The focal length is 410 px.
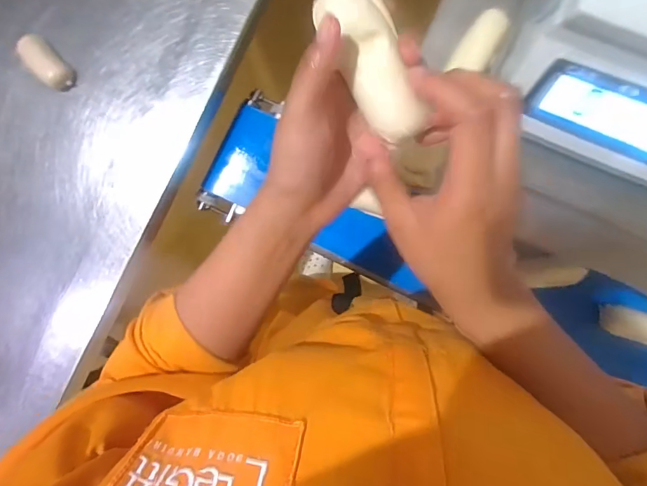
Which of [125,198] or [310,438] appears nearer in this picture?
[310,438]

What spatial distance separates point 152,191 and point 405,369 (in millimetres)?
458

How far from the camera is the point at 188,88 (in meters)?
0.533

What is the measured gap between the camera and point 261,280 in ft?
0.988

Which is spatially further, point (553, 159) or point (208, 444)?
point (553, 159)

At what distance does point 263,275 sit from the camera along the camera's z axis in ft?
0.985

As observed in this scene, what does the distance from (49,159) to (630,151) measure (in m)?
0.701

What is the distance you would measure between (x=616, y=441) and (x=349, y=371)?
20.1 cm

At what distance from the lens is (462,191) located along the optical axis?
0.732ft

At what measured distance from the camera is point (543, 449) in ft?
0.783

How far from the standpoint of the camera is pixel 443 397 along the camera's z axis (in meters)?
0.248

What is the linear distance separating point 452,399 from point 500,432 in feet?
0.085

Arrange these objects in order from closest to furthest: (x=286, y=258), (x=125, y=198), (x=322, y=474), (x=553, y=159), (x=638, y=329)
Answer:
1. (x=322, y=474)
2. (x=286, y=258)
3. (x=553, y=159)
4. (x=125, y=198)
5. (x=638, y=329)

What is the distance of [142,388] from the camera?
0.287 meters

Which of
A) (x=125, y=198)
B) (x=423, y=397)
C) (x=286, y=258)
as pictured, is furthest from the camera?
(x=125, y=198)

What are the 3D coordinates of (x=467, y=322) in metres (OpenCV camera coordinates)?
(0.088, 0.048, 0.278)

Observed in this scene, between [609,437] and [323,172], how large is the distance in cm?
26.5

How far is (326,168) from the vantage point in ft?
0.925

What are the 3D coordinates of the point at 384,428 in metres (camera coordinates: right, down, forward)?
(0.029, 0.091, 0.225)

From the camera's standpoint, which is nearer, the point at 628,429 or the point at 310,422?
the point at 310,422

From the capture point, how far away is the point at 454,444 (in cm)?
22.3

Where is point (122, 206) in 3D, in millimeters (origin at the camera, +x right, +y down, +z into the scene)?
(-295, -54, 575)

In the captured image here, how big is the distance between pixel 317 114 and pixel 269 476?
0.187 meters
